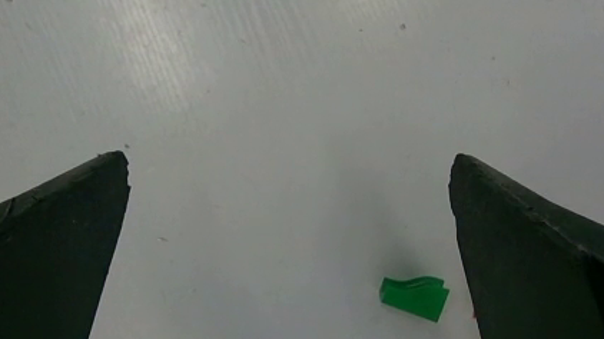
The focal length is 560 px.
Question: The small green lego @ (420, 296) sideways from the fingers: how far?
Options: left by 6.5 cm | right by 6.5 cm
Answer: right by 6.5 cm

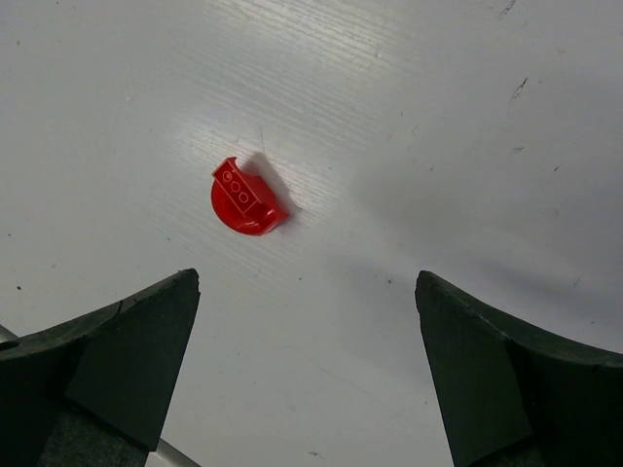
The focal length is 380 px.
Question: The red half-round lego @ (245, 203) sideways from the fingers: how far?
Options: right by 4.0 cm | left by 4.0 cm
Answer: left by 4.0 cm

